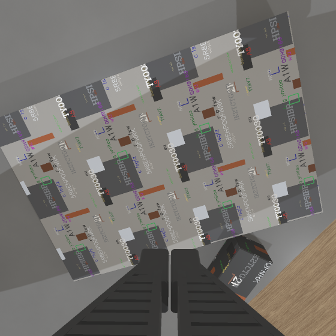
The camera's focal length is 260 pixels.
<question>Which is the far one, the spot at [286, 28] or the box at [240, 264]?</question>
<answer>box at [240, 264]</answer>
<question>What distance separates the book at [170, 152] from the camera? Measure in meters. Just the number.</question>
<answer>0.210</answer>
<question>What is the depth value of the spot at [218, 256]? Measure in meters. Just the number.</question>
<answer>0.253</answer>
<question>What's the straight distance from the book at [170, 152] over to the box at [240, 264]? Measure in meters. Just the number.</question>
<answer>0.118</answer>
